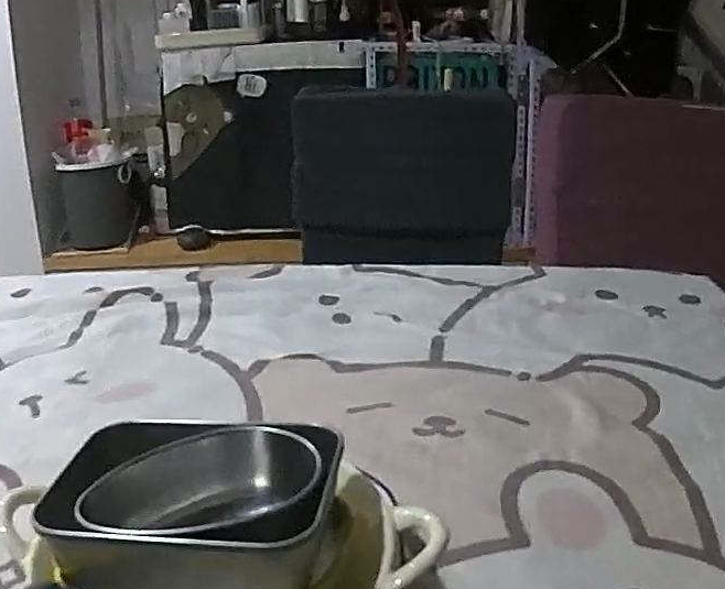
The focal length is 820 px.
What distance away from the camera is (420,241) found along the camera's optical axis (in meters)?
1.511

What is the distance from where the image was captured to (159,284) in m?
0.854

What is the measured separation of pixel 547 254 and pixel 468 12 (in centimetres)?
87.4

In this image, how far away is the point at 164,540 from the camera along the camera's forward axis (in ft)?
1.067

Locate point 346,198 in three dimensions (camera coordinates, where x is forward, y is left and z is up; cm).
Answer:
(149.4, 2.9, 17.6)

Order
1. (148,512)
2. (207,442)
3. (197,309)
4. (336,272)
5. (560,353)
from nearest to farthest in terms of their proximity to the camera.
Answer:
(148,512), (207,442), (560,353), (197,309), (336,272)

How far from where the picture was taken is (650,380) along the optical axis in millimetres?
647

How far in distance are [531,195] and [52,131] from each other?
151.2 centimetres

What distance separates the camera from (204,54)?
234.0 centimetres

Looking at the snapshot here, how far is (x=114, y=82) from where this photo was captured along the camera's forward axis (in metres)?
2.714

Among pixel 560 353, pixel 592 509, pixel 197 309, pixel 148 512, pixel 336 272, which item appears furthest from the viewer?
pixel 336 272

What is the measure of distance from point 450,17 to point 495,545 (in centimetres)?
221.9

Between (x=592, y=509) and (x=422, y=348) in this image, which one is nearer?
(x=592, y=509)

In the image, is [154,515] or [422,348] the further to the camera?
[422,348]

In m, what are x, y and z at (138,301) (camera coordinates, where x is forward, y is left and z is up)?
(0.822, 0.230, -0.004)

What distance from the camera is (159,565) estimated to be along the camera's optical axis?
1.082 ft

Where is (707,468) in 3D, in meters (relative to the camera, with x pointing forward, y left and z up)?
(0.528, -0.242, -0.116)

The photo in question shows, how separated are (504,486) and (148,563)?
26.2cm

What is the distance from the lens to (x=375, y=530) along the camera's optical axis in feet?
1.280

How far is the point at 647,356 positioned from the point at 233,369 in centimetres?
35.7

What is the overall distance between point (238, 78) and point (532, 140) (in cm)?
87.1

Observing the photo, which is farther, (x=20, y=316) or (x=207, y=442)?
(x=20, y=316)

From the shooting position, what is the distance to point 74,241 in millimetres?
2528
